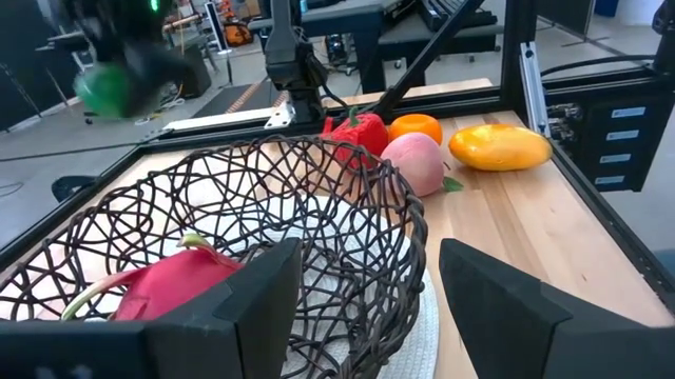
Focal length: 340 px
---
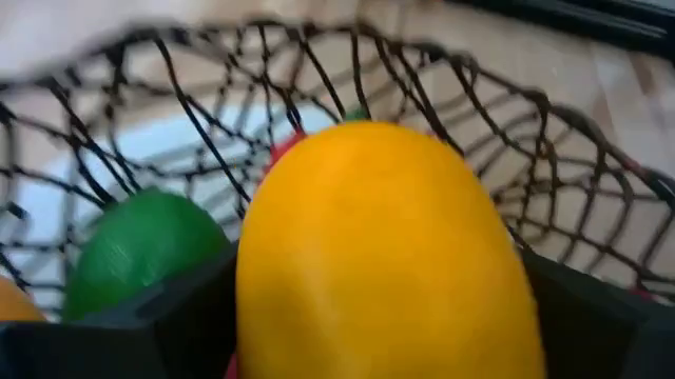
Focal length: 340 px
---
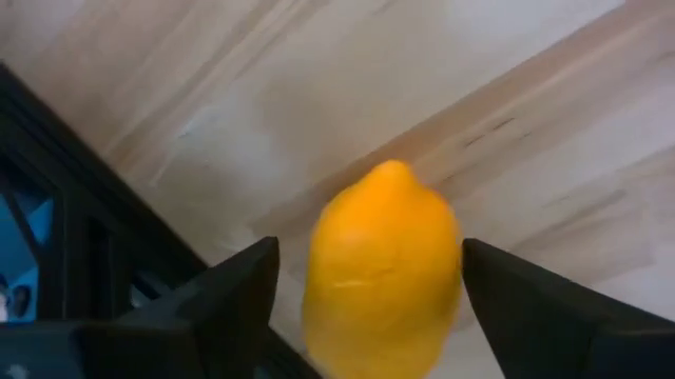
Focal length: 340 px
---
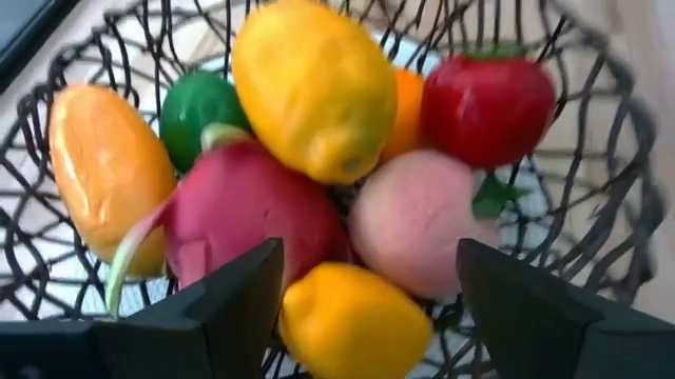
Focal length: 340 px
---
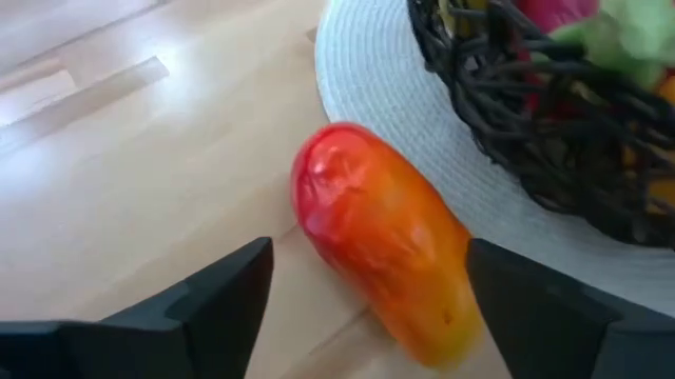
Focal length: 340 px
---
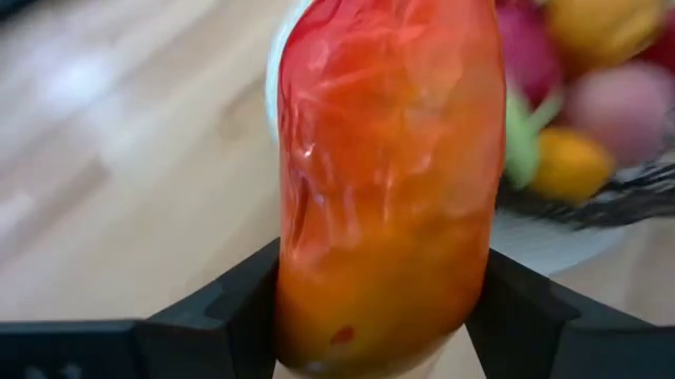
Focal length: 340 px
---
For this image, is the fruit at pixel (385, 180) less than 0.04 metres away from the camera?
Nope

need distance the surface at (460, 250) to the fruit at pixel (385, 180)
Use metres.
0.022

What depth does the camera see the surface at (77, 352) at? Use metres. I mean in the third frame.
0.036

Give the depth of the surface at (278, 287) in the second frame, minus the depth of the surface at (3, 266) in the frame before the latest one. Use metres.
-0.100

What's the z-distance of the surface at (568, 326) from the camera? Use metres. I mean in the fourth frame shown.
0.061

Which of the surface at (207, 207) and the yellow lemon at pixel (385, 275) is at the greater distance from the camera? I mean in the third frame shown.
surface at (207, 207)

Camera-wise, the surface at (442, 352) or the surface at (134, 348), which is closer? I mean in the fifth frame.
surface at (134, 348)

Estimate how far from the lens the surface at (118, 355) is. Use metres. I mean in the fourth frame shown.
0.038

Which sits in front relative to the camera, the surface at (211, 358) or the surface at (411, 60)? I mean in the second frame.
surface at (211, 358)

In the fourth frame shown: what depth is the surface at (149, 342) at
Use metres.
0.044

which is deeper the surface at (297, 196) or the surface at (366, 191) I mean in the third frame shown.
surface at (297, 196)

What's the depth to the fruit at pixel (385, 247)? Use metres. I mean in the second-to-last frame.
0.165

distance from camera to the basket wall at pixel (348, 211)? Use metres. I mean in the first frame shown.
0.401

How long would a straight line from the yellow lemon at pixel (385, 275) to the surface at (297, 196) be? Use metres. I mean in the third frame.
0.073

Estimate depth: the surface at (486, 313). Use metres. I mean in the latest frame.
0.081

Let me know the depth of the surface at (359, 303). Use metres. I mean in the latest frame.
0.067

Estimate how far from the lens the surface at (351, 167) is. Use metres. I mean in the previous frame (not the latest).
0.180

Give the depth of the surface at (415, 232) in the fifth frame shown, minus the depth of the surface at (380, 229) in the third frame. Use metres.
0.061

